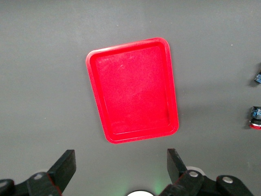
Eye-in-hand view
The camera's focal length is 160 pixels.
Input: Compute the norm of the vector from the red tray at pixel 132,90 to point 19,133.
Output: Close to 18.2in.
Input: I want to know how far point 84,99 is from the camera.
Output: Somewhere near 22.0in.
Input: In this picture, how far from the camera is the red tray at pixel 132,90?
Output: 21.6in or so.
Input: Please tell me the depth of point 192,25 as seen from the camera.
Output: 19.3in or so.
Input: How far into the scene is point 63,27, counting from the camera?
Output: About 19.4in from the camera.
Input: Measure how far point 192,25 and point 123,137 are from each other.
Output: My estimate is 17.3in.
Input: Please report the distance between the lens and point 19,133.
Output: Close to 23.5in.
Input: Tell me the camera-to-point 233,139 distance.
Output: 23.5in, roughly.
